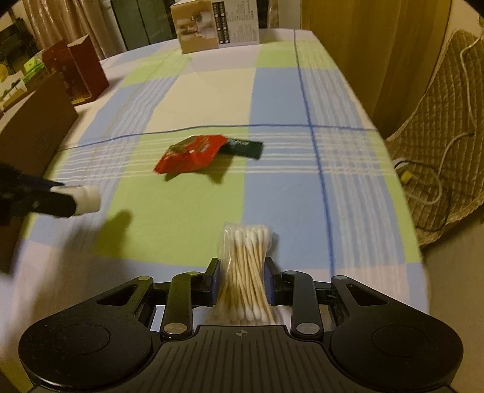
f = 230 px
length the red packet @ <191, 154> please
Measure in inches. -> Probably 3.1 inches.
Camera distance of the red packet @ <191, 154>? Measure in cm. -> Close to 20.0 centimetres.
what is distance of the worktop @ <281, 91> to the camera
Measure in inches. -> It's roughly 11.0 inches from the lens.
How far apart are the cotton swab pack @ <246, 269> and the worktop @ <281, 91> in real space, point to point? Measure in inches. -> Approximately 10.1 inches.
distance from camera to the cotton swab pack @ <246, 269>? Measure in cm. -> I'd say 13.4 centimetres.
